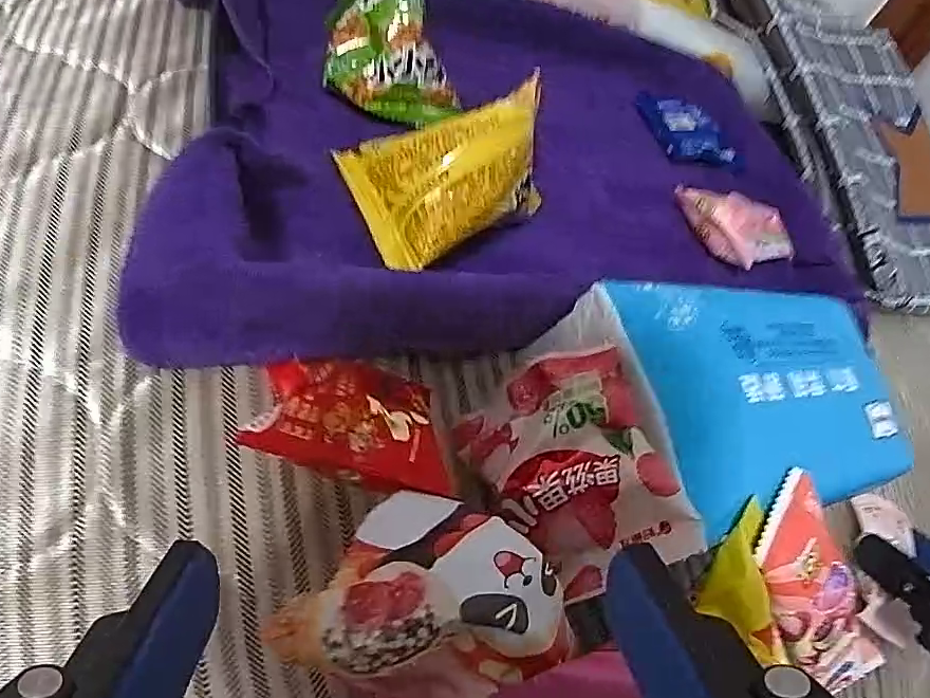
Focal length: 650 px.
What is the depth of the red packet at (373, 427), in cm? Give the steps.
Actual span ≈ 4.8 cm
Edge pixels: (272, 397), (446, 449)
Span in the image = √((446 − 272)² + (449 − 397)²) = 182 px
Distance from the camera = focal length × actual span / span in the image = 650 × 4.8 / 182 = 17.1 cm
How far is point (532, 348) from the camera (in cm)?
22.9
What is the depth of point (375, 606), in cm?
12.3
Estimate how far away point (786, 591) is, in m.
0.158
